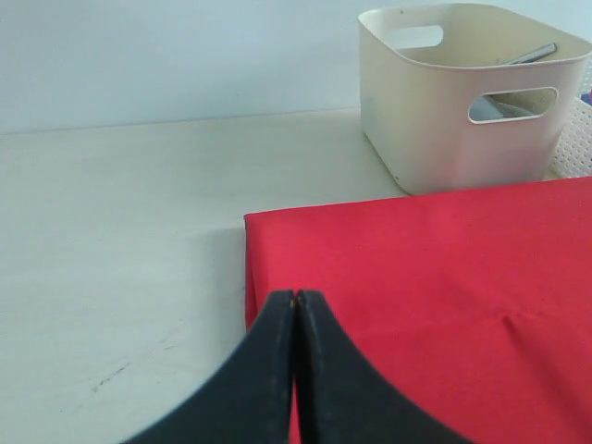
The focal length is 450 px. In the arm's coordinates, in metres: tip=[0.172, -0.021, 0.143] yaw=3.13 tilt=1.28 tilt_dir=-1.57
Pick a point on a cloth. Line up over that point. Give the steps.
Cloth: at (459, 290)
Where the gripper would land: below the picture
Offset right in the picture ≈ 0.117 m
Offset up in the picture ≈ 0.164 m
Picture right, in the arm's axes = (cos(yaw), sin(yaw)) = (cos(3.13), sin(3.13)) = (-1.000, 0.012)
Picture up, in the arm's axes = (-sin(yaw), cos(yaw)) = (-0.012, -1.000)
Move = offset right · picture right + offset up · picture up = 0.117 · (-1.000, 0.012) + 0.164 · (-0.012, -1.000) = (-0.119, -0.163) m
New position = tip + move = (0.172, -0.021) + (-0.119, -0.163) = (0.053, -0.184) m
Length of the move = √((-0.119)² + (-0.163)²) = 0.202 m
Lined up already (within 0.02 m)? 0.202 ≥ 0.02, so no
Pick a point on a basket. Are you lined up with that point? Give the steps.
Basket: at (420, 92)
Where the gripper would land: below the picture
Offset right in the picture ≈ 0.107 m
Offset up in the picture ≈ 0.307 m
Picture right, in the arm's axes = (cos(yaw), sin(yaw)) = (cos(3.13), sin(3.13)) = (-1.000, 0.012)
Picture up, in the arm's axes = (-sin(yaw), cos(yaw)) = (-0.012, -1.000)
Move = offset right · picture right + offset up · picture up = 0.107 · (-1.000, 0.012) + 0.307 · (-0.012, -1.000) = (-0.111, -0.306) m
New position = tip + move = (0.172, -0.021) + (-0.111, -0.306) = (0.061, -0.327) m
Length of the move = √((-0.111)² + (-0.306)²) = 0.326 m
Lined up (within 0.02 m)? 0.326 ≥ 0.02, so no
